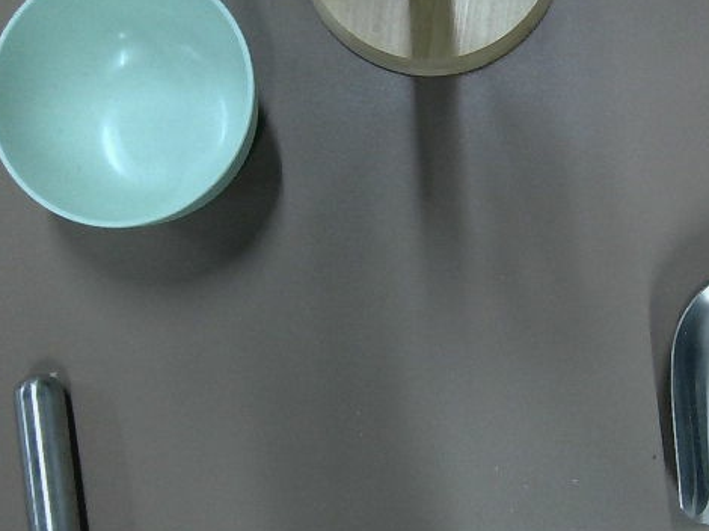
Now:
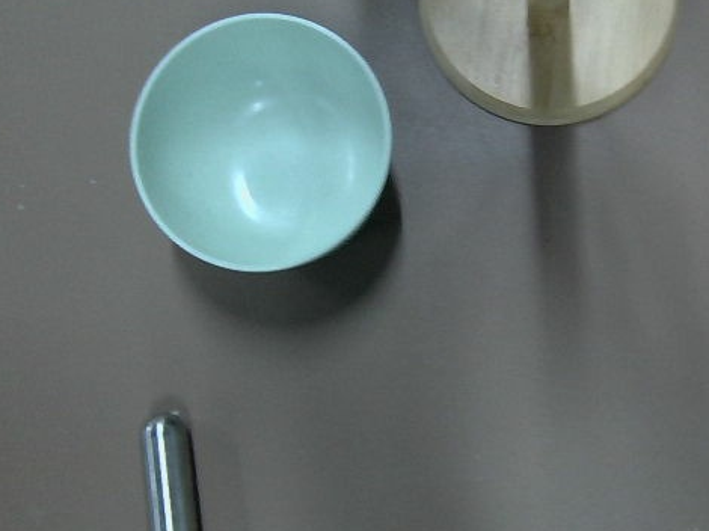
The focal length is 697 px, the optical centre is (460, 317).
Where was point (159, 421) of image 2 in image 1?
[32, 382]
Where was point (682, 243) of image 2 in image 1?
[565, 195]
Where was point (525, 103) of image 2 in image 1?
[405, 53]
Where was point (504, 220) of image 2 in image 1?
[386, 174]
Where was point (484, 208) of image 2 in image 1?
[366, 162]
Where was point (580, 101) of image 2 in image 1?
[460, 51]
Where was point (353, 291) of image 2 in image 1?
[233, 248]
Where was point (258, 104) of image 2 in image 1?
[125, 56]
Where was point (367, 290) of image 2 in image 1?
[247, 246]
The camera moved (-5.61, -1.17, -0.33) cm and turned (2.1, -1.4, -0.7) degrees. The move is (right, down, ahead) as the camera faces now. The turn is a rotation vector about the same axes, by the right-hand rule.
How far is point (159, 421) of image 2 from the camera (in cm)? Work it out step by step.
In image 1: (32, 382)
Lens distortion: small
With the camera's turn undone = (32, 382) rotated by (-2.1, 1.4, 0.7) degrees = (53, 402)
Shift in x = 53 - 159 = -106 px
Pixels from centre = 53 - 460 = -407 px
Depth = (focal length * move right - pixels from centre * move ahead) / shift = (697 * (-5.61) - (-407) * (-0.33)) / (-106) = (-3910.17 - 134.31) / (-106) = -4044.48 / (-106) = 38.2 cm
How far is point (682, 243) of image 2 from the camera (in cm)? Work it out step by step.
In image 1: (565, 195)
Lens distortion: small
With the camera's turn undone = (565, 195) rotated by (-2.1, 1.4, 0.7) degrees = (583, 222)
Shift in x = 583 - 682 = -99 px
Pixels from centre = 583 - 460 = 123 px
Depth = (focal length * move right - pixels from centre * move ahead) / shift = (697 * (-5.61) - 123 * (-0.33)) / (-99) = (-3910.17 - (-40.59)) / (-99) = -3869.58 / (-99) = 39.1 cm
